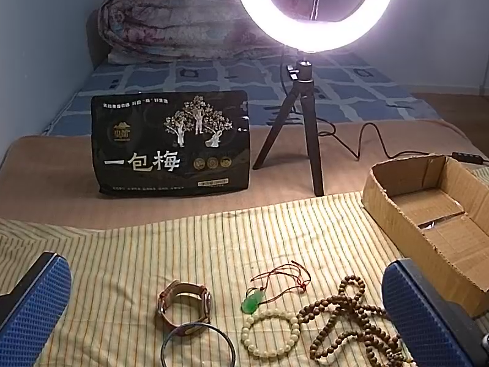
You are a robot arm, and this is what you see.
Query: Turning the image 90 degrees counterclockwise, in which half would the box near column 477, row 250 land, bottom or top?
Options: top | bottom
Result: top
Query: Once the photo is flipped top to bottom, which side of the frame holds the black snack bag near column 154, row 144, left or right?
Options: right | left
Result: left
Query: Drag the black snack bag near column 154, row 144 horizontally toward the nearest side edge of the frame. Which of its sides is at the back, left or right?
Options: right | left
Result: right
